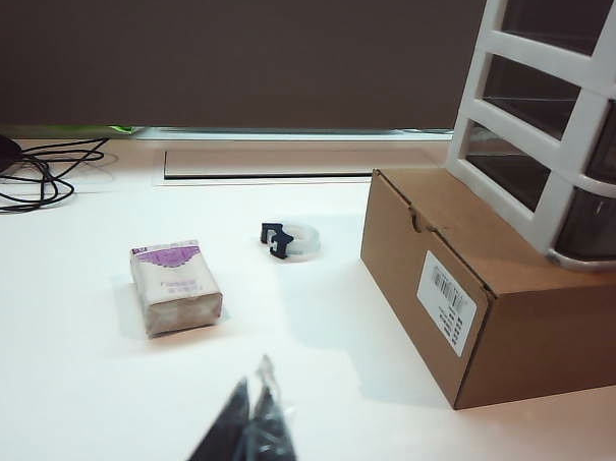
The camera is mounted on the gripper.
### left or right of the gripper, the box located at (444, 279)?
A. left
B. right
B. right

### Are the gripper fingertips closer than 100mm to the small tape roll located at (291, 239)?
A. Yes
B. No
B. No

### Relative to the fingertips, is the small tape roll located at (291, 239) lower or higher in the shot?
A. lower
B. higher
B. higher

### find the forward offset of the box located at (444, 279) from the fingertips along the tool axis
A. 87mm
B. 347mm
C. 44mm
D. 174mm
D. 174mm

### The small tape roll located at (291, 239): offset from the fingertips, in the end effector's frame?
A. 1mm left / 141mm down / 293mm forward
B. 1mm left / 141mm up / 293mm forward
A. 1mm left / 141mm down / 293mm forward

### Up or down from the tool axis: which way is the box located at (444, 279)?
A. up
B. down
B. down

